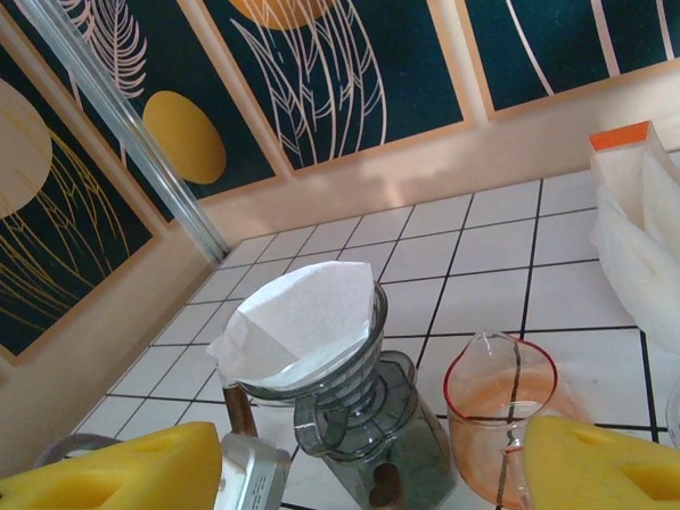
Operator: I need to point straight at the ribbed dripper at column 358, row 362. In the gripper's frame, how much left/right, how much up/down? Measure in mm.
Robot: Left: 3 mm and down: 78 mm
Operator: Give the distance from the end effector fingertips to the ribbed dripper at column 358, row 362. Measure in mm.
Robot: Approx. 152 mm
